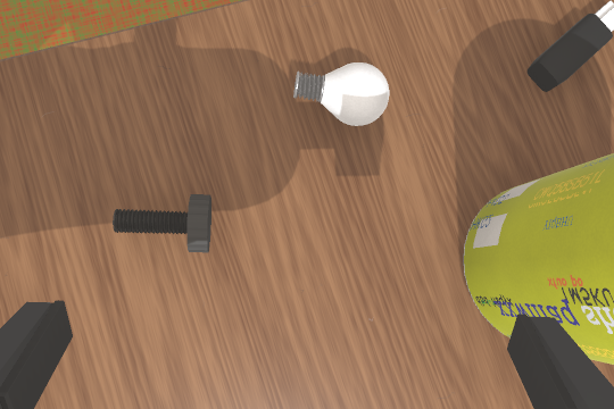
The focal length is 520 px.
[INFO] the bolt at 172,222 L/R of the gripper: left
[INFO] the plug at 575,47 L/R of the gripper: right
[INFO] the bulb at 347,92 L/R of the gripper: right
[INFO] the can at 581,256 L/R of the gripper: right
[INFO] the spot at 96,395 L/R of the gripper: left
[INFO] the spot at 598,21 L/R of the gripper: right
